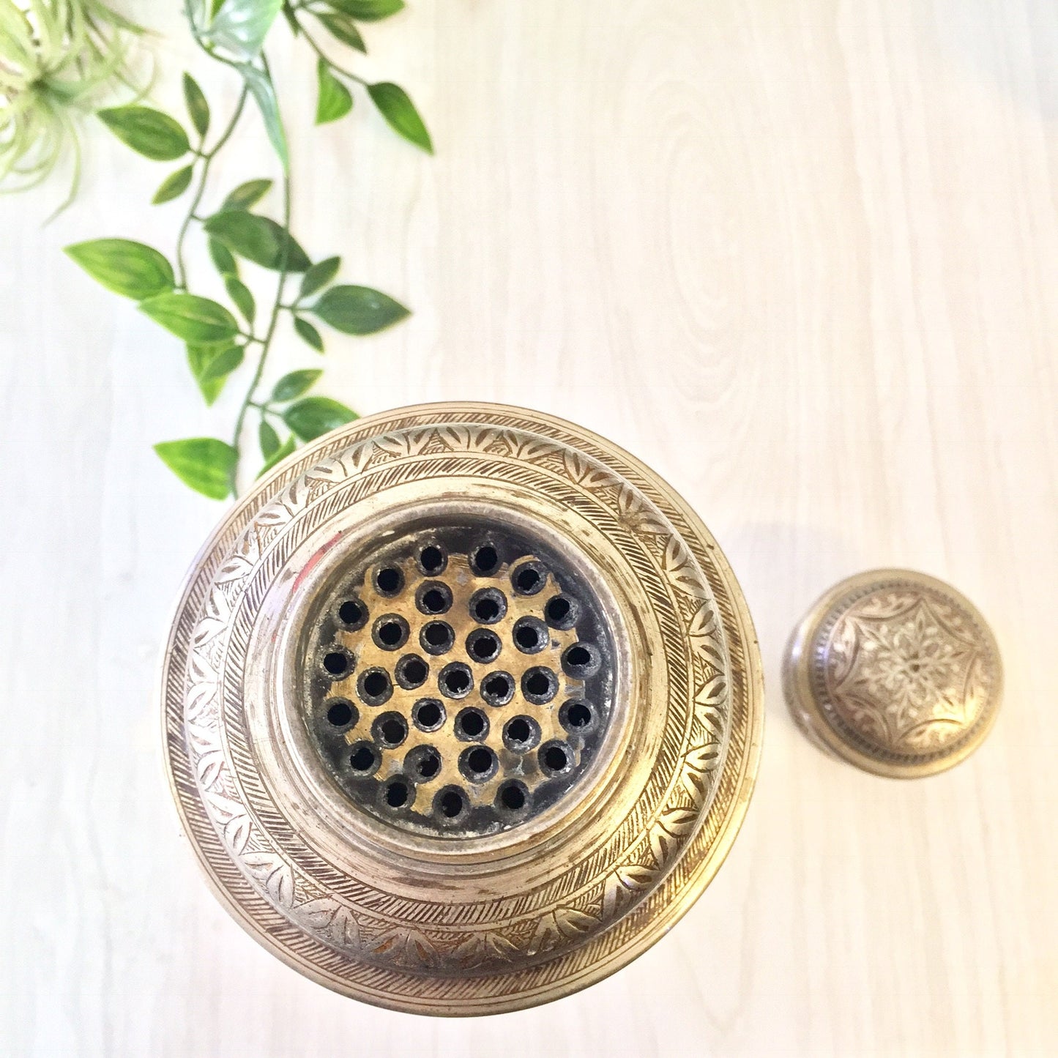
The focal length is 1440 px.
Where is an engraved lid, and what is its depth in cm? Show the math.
Pixel: (893, 673)
Endpoints: (791, 637), (996, 709)
Apparent span = sqrt((996 - 791)^2 + (709 - 637)^2) = 217 px
Actual span ≈ 5.4 cm
Distance = focal length * actual span / apparent span = 1440 * 5.4 / 217 = 35.8 cm
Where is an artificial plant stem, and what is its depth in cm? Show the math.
Pixel: (266, 333)
Endpoints: (232, 492), (289, 175)
Apparent span = sqrt((289 - 232)^2 + (492 - 175)^2) = 322 px
Actual span ≈ 8.8 cm
Distance = focal length * actual span / apparent span = 1440 * 8.8 / 322 = 39.4 cm
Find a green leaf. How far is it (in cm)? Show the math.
Pixel: (124, 266)
Endpoints: (66, 247), (175, 282)
Apparent span = sqrt((175 - 66)^2 + (282 - 247)^2) = 114 px
Actual span ≈ 3.1 cm
Distance = focal length * actual span / apparent span = 1440 * 3.1 / 114 = 39.2 cm
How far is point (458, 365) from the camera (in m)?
0.393
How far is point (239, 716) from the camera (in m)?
0.290
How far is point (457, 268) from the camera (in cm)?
39.6
